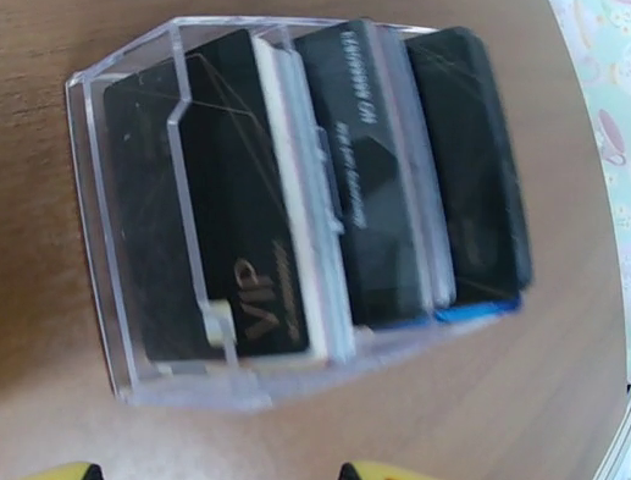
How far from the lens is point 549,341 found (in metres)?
0.335

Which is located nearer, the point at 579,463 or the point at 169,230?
the point at 169,230

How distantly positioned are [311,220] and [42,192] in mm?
80

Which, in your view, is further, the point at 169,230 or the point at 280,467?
the point at 280,467

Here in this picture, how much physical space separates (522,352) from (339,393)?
161 mm

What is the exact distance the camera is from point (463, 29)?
6.07 inches

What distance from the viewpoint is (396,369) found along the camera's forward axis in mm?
225

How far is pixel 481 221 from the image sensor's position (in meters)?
0.155

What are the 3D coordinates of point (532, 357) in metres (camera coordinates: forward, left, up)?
(0.314, -0.148, -0.077)

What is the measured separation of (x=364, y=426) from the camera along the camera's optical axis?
0.210m

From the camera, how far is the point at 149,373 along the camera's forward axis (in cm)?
14.7

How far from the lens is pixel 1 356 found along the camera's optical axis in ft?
0.406

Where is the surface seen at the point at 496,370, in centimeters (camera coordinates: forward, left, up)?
(28.1, -10.8, -7.5)

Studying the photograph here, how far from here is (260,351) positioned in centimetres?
12.9

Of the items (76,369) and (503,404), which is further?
(503,404)

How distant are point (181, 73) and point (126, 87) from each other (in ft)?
0.074

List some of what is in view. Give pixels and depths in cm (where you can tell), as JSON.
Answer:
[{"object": "credit cards", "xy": [374, 170], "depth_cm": 13.8}, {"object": "clear rack", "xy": [142, 243]}]

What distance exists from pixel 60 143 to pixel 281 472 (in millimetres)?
140
